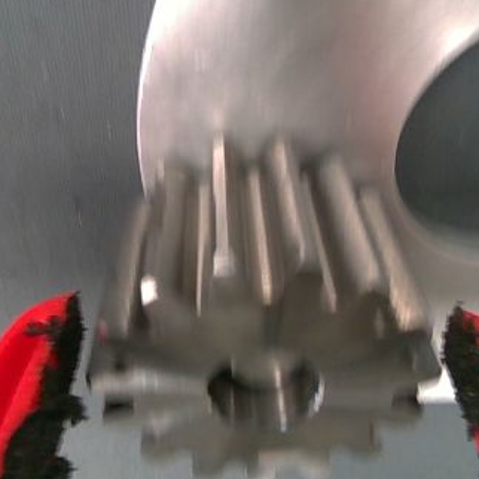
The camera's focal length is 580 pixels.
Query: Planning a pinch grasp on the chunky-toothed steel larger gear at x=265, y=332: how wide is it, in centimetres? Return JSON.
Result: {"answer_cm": 4.7}
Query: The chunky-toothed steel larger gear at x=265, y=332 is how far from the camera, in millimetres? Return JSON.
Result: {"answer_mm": 76}
